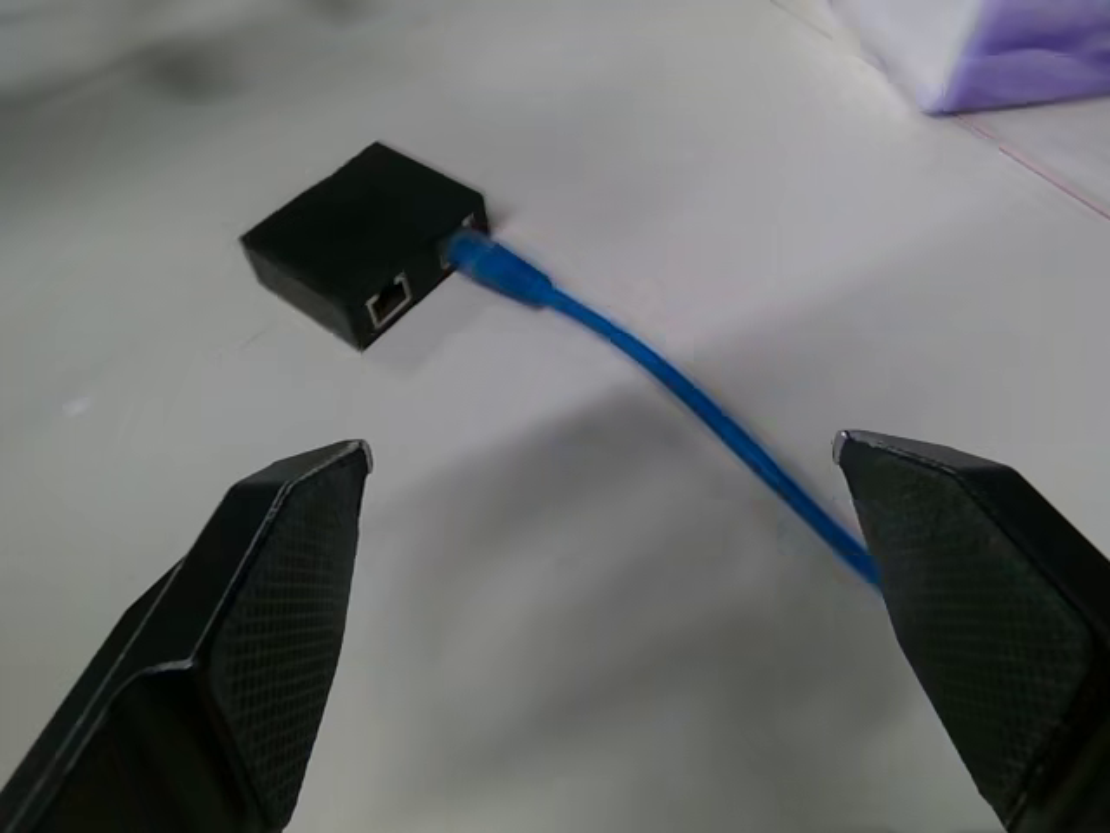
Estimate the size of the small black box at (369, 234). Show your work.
Real span: about 5.6 cm
Opposite edges: (291, 303), (438, 174)
Span in the image = sqrt((438 - 291)^2 + (303 - 174)^2) = 196 px
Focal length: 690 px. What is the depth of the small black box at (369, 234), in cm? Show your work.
Distance = focal length * real span / span in the image = 690 * 5.6 / 196 = 19.7 cm
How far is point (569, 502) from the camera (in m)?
0.155
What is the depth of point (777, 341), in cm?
17.9
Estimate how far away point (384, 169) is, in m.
0.201
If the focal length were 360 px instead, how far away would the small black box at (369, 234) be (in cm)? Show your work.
Distance = focal length * real span / span in the image = 360 * 5.6 / 196 = 10.3 cm
